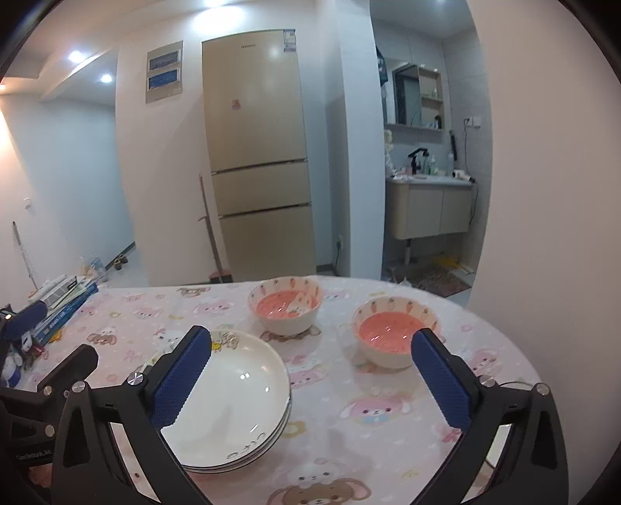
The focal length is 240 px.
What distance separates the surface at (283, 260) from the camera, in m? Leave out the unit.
1.400
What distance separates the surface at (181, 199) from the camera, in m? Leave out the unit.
1.554
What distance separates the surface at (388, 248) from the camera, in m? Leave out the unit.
2.060
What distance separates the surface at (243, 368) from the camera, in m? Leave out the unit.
0.294
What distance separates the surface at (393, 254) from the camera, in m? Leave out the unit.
2.095
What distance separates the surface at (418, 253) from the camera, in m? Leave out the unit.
2.139
